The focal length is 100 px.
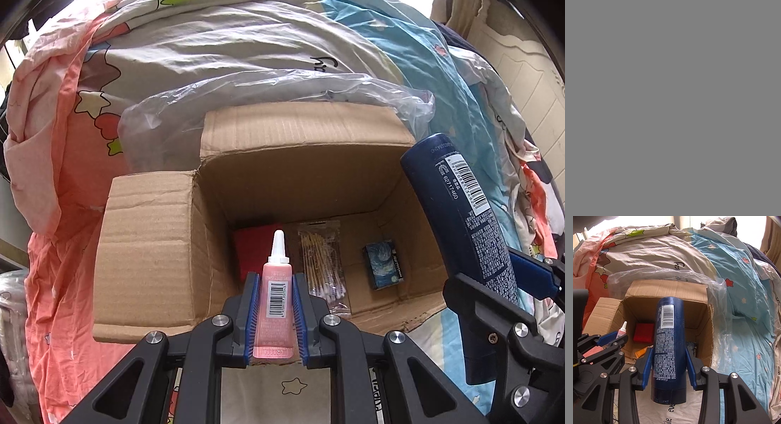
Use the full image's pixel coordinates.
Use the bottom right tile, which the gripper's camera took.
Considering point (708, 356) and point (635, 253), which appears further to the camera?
point (635, 253)

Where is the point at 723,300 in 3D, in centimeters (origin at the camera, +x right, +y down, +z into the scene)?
(15.2, -6.4, 28.8)

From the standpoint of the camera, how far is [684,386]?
0.086 m

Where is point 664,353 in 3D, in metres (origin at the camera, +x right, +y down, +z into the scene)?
(-0.013, 0.034, 0.094)

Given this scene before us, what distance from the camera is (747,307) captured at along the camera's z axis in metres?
0.310

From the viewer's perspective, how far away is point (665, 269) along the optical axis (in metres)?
0.251

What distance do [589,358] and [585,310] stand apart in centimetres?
50.7

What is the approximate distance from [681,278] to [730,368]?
0.352m

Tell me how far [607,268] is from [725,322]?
18.87 inches

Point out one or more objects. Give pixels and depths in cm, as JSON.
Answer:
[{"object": "big dark blue bottle", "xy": [670, 349], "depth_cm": 9.6}]

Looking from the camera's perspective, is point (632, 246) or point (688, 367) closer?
point (688, 367)

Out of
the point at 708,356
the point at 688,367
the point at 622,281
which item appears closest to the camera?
the point at 688,367

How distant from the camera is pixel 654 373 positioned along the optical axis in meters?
0.091

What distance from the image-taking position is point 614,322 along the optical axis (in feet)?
0.712

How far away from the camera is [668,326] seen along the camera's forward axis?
0.108 meters

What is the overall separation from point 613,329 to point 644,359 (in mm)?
182

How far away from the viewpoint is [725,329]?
1.044 ft

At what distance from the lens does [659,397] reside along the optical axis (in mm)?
74
